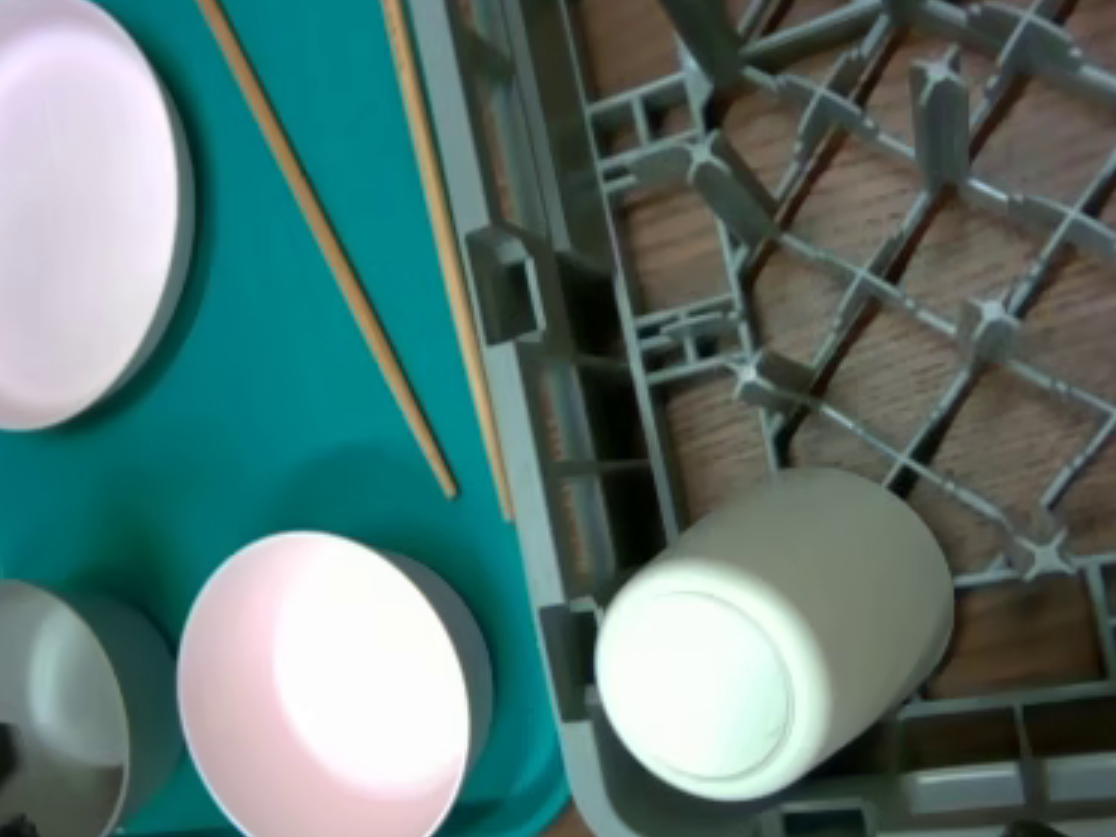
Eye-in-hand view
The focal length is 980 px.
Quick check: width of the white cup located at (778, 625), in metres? 0.057m
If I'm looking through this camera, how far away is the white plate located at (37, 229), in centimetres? 43.5cm
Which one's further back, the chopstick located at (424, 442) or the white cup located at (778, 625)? the chopstick
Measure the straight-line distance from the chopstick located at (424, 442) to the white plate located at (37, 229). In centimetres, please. 22.1cm
